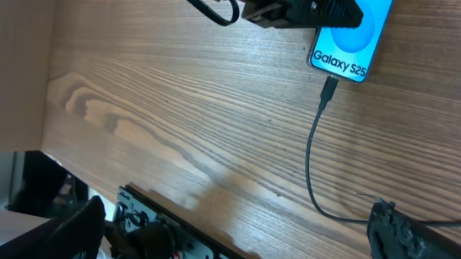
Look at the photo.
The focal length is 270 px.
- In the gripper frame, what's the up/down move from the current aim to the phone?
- up by 14 mm
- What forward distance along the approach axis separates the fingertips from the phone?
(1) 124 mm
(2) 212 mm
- (2) 212 mm
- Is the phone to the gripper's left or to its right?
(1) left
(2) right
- (2) right
